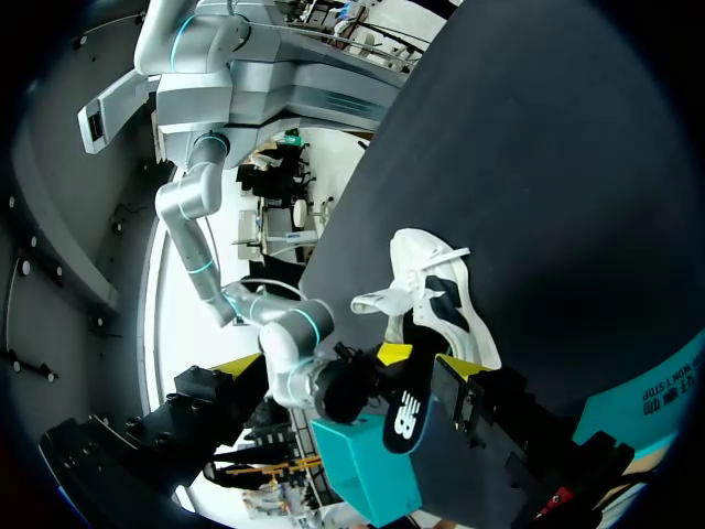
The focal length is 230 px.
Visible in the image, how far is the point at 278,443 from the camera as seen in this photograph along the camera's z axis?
2.04 meters

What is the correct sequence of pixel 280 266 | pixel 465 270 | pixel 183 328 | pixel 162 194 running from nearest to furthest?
1. pixel 465 270
2. pixel 162 194
3. pixel 280 266
4. pixel 183 328

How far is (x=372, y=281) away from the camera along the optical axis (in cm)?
57.4

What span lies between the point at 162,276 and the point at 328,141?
3264 millimetres

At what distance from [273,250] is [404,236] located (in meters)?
3.24

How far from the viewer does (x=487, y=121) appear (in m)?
0.25

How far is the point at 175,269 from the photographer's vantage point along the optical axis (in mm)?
2941

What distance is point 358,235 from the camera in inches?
24.71

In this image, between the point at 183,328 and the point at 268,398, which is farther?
the point at 183,328

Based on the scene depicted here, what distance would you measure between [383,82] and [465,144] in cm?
61.2

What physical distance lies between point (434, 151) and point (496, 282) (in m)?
0.25

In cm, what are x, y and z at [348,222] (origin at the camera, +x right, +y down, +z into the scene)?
(-0.6, -14.2, 67.8)

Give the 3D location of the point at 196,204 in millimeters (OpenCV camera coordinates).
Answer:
(-383, -164, 471)

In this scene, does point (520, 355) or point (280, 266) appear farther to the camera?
point (280, 266)

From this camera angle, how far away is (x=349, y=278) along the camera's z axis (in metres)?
0.69

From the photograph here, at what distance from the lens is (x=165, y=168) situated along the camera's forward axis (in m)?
3.00

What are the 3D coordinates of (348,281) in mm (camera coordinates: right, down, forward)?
(-6, 34, 692)

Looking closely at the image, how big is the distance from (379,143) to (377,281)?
0.34 meters

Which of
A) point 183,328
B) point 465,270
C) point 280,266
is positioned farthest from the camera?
point 183,328

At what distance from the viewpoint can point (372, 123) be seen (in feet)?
2.56

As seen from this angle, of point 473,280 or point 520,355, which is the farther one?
point 473,280

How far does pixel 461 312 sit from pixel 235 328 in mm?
3283

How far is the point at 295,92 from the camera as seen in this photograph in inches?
22.54
